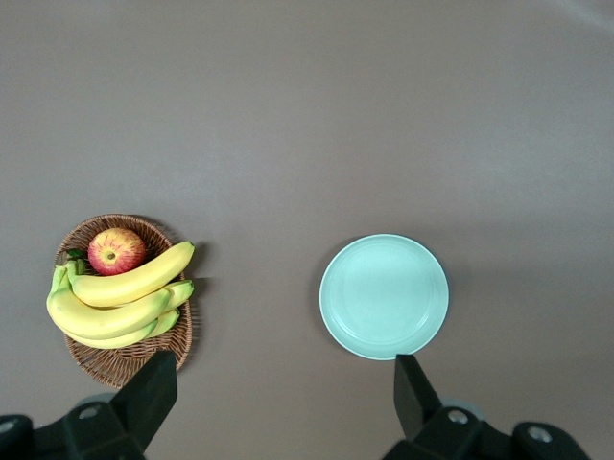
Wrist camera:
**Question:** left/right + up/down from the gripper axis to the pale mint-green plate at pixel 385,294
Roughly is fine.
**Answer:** 13 centimetres to the right, 7 centimetres down

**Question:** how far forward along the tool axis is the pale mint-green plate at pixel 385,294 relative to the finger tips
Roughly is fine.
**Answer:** 42 centimetres

